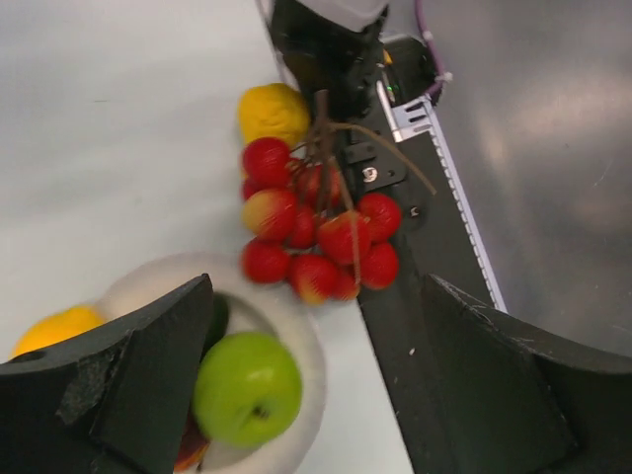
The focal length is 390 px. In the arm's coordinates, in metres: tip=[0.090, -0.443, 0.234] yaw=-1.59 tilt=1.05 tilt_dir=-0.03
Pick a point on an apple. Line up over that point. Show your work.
Apple: pixel (247, 388)
Going straight down, the gripper lands at: (314, 295)
Offset right in the picture ≈ -0.044 m
Offset up in the picture ≈ -0.061 m
Picture right, in the arm's axes = (cos(yaw), sin(yaw)) = (cos(-1.59), sin(-1.59)) = (-0.019, -1.000)
Picture up, in the arm's axes = (-sin(yaw), cos(yaw)) = (1.000, -0.019)
Move = offset right · picture right + offset up · picture up = -0.044 · (-0.019, -1.000) + (-0.061) · (1.000, -0.019) = (-0.060, 0.045) m
Target = tip + move = (0.090, -0.443) + (-0.060, 0.045) = (0.030, -0.398) m
Distance to move = √((-0.060)² + 0.045²) = 0.075 m
Lined up before moving (within 0.02 m)? 0.075 ≥ 0.02, so no
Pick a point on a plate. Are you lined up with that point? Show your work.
Plate: pixel (287, 306)
Going straight down, the gripper lands at: (314, 295)
Offset right in the picture ≈ -0.021 m
Offset up in the picture ≈ -0.007 m
Picture right, in the arm's axes = (cos(yaw), sin(yaw)) = (cos(-1.59), sin(-1.59)) = (-0.019, -1.000)
Picture up, in the arm's axes = (-sin(yaw), cos(yaw)) = (1.000, -0.019)
Move = offset right · picture right + offset up · picture up = -0.021 · (-0.019, -1.000) + (-0.007) · (1.000, -0.019) = (-0.007, 0.021) m
Target = tip + move = (0.090, -0.443) + (-0.007, 0.021) = (0.083, -0.422) m
Distance to move = √((-0.007)² + 0.021²) = 0.022 m
Lined up (within 0.02 m)? 0.022 ≥ 0.02, so no
